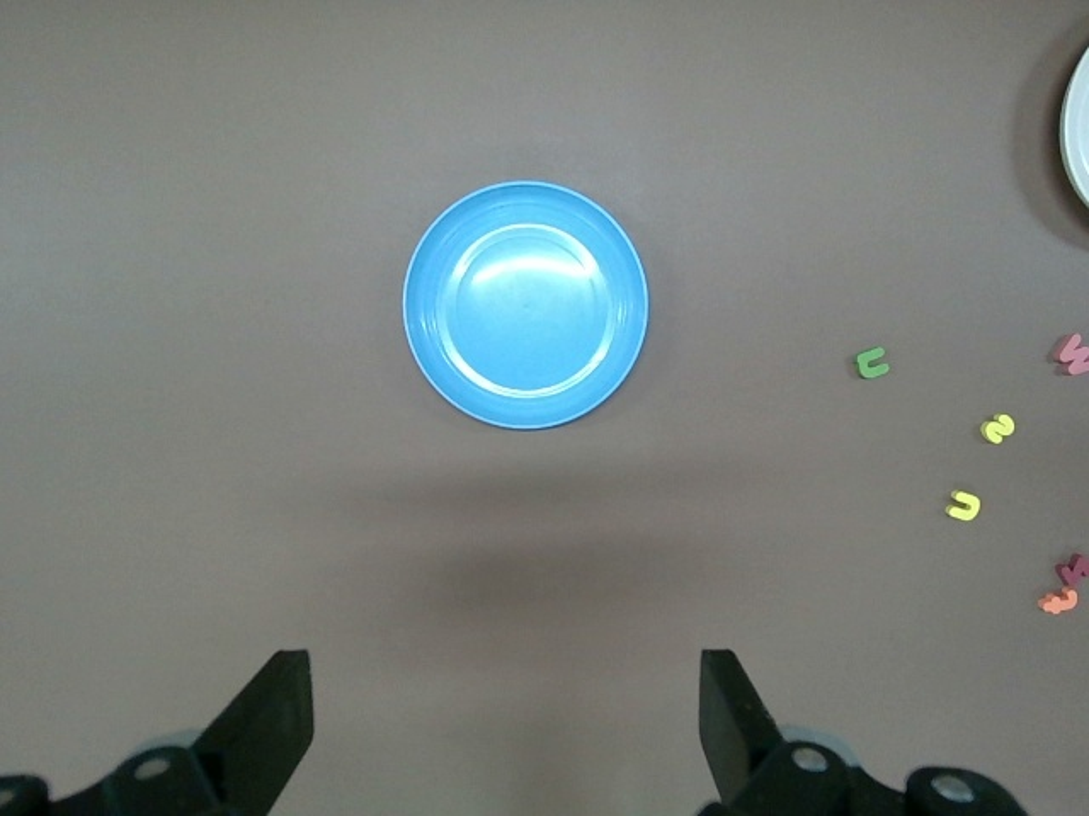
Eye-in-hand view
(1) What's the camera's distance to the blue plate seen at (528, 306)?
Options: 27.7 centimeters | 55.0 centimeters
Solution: 55.0 centimeters
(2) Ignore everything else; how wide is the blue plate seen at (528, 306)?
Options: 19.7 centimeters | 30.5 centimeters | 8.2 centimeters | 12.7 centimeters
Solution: 19.7 centimeters
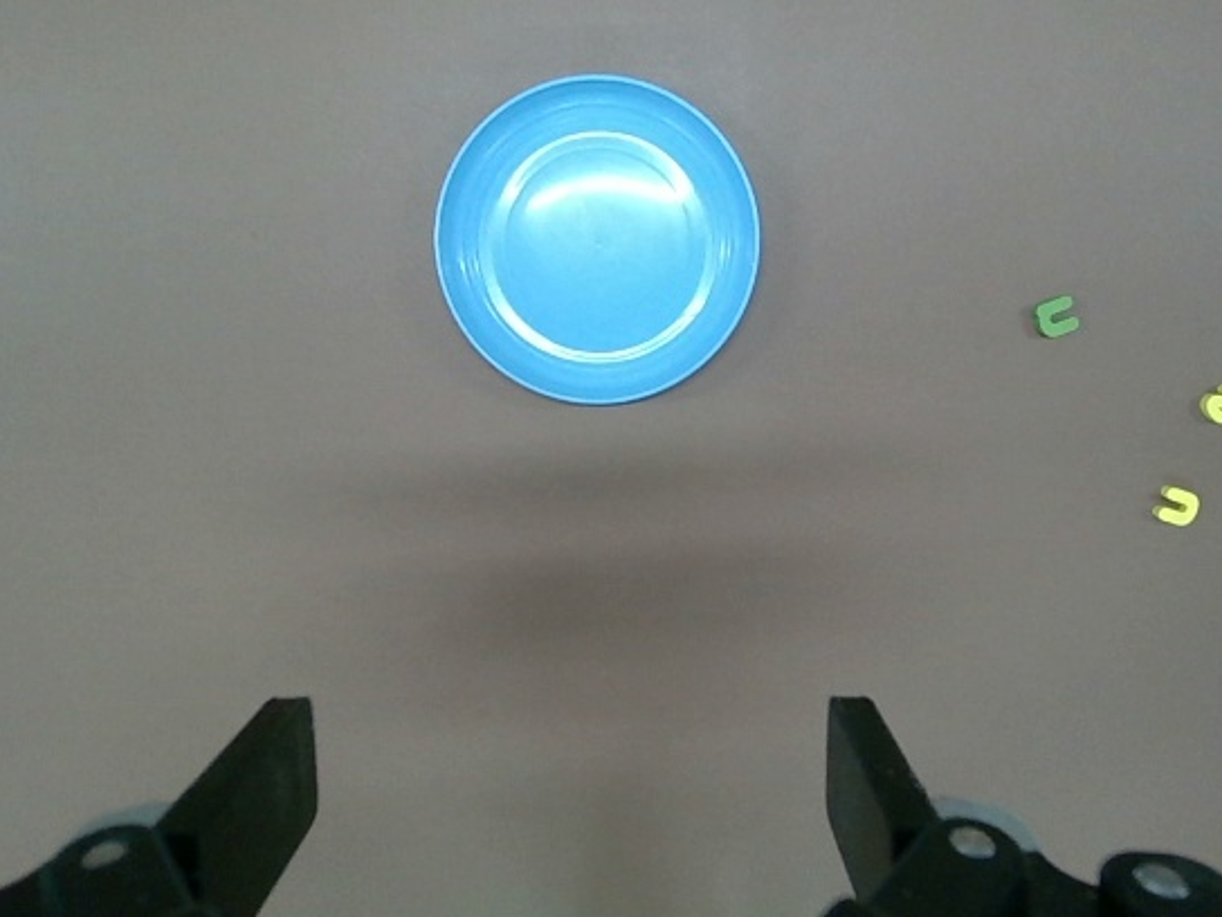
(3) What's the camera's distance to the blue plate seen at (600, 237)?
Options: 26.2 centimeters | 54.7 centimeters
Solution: 54.7 centimeters
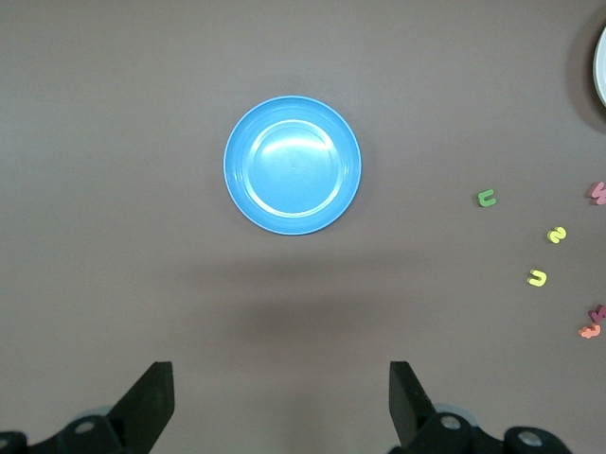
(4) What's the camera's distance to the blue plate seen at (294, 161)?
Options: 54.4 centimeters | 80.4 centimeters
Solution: 54.4 centimeters
